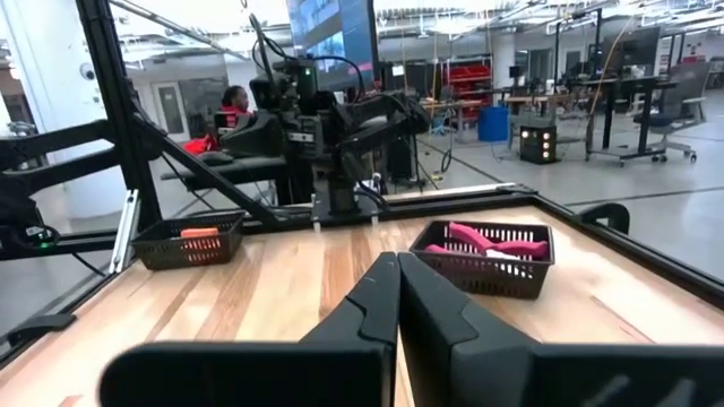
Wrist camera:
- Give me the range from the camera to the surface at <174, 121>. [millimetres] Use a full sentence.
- In this image, the depth of the surface at <174, 121> is roughly 5031 mm.
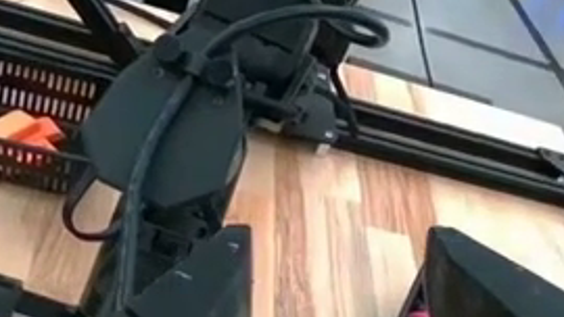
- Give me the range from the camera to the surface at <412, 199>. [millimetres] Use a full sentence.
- In this image, the depth of the surface at <412, 199> is roughly 676 mm.
